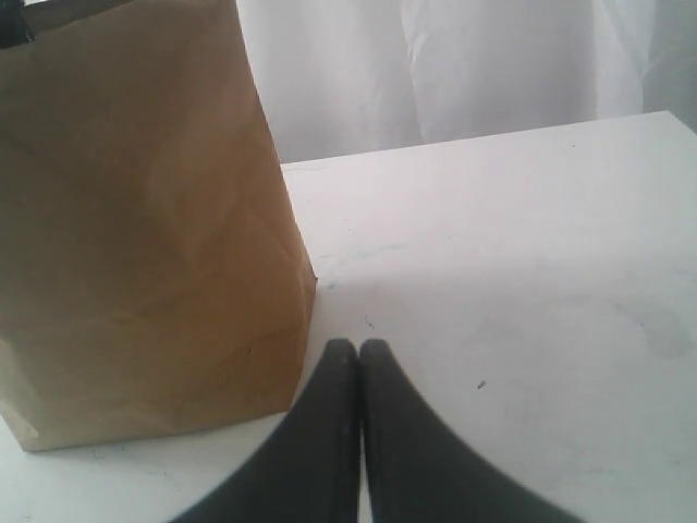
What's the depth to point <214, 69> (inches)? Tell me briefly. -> Point <214, 69> lies at roughly 11.3 inches from the camera.
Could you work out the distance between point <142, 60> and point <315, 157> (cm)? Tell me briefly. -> From point <142, 60> to point <315, 157> it is 60.9 centimetres.
